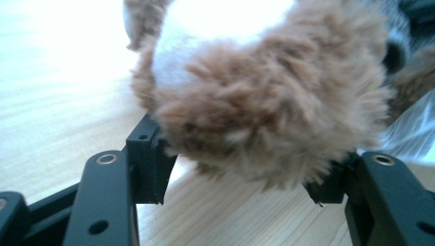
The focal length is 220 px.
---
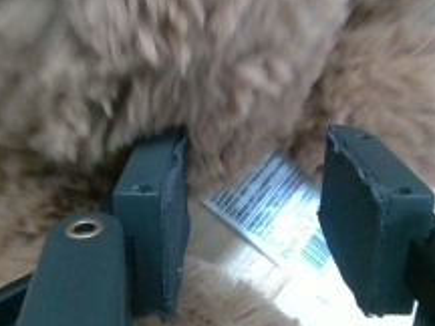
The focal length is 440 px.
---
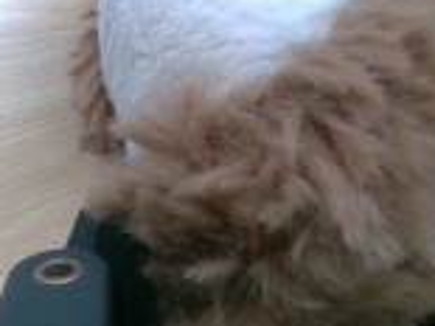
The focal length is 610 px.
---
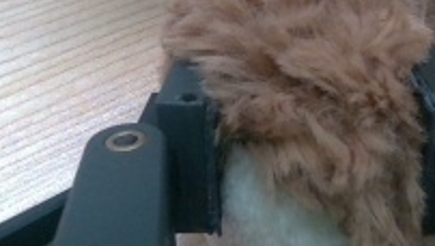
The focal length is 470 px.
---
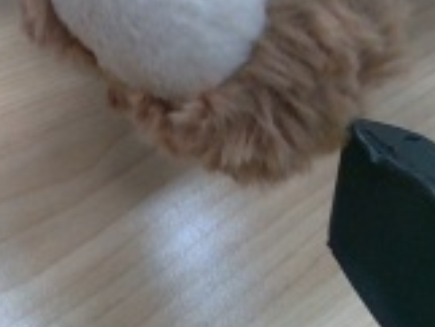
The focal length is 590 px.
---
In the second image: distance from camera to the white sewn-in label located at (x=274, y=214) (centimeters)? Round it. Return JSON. {"result_cm": 16}
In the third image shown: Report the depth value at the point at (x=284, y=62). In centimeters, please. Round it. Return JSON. {"result_cm": 7}
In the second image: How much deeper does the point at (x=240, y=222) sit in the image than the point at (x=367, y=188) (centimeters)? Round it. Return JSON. {"result_cm": 7}
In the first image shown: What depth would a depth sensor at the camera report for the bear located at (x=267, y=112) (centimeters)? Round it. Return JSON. {"result_cm": 7}
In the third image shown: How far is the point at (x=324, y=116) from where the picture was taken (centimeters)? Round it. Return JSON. {"result_cm": 7}
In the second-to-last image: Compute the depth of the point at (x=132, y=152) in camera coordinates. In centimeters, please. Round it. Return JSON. {"result_cm": 7}
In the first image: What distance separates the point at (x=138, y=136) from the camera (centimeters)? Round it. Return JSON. {"result_cm": 8}
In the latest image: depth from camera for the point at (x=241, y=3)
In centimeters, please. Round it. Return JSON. {"result_cm": 10}
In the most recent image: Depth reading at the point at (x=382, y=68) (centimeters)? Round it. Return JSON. {"result_cm": 10}
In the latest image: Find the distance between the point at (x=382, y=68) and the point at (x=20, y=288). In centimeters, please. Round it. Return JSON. {"result_cm": 11}
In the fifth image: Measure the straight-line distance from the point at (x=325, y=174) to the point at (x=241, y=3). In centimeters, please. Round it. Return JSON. {"result_cm": 12}
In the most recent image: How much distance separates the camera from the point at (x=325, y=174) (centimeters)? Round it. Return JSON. {"result_cm": 21}
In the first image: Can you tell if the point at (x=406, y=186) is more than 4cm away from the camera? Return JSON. {"result": true}
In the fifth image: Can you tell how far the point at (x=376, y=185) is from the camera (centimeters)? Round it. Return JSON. {"result_cm": 10}
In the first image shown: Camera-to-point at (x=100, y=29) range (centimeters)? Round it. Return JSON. {"result_cm": 28}
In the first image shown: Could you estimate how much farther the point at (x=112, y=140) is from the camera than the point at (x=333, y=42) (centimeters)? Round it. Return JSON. {"result_cm": 12}
